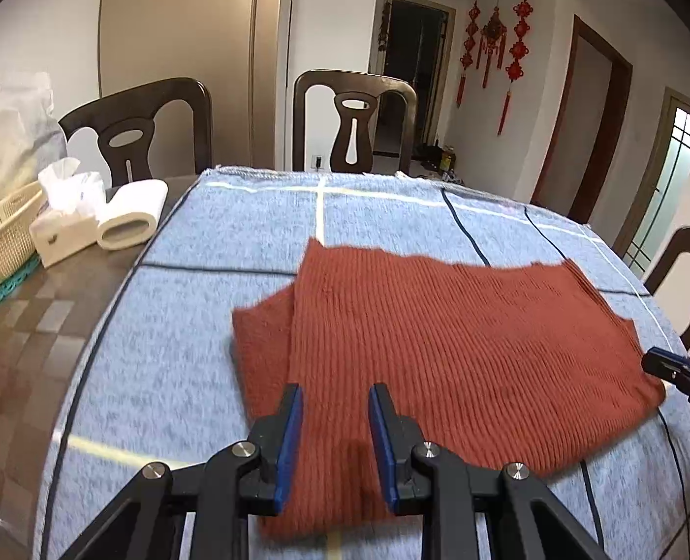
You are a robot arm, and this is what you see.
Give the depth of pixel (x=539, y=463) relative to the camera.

Roughly 115 mm from the viewpoint.

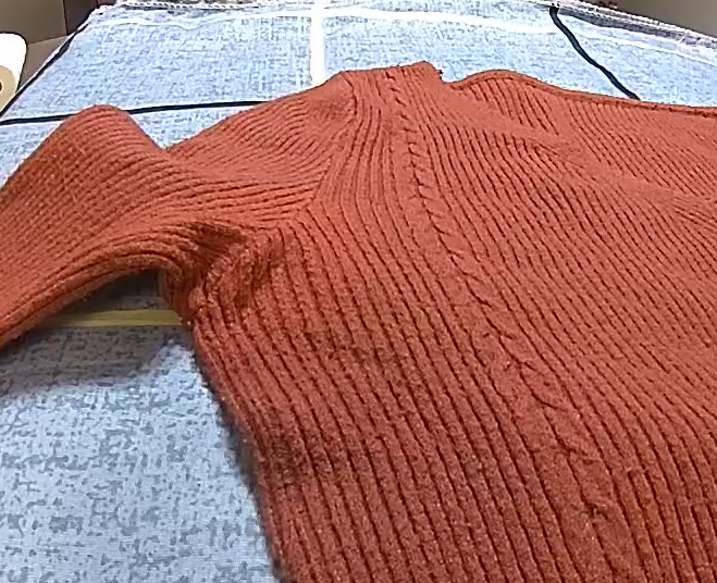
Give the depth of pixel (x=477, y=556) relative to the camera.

Roughly 112 mm from the viewpoint.

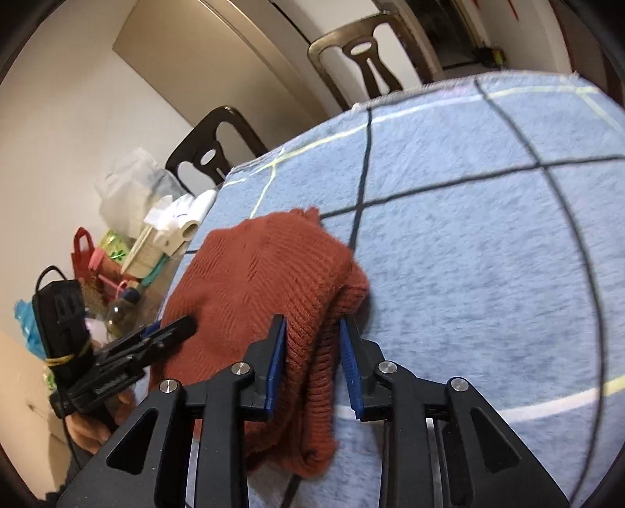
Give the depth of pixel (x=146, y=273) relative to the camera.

Roughly 548 mm from the viewpoint.

